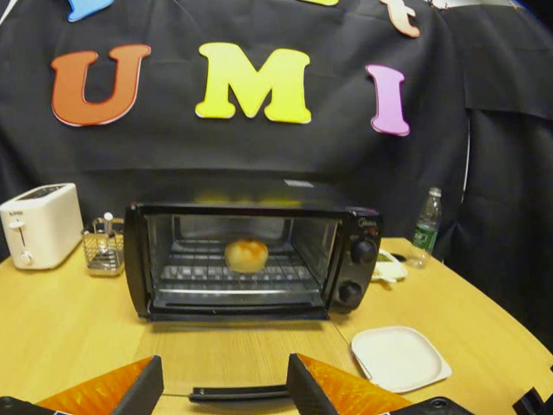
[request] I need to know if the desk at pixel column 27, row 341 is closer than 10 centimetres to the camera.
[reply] No
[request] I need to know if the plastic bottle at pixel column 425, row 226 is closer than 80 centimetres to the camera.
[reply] Yes
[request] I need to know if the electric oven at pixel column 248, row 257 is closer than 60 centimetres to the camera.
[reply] Yes
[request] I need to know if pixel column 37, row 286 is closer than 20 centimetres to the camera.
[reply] No
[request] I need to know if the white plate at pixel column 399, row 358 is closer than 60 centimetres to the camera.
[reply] Yes
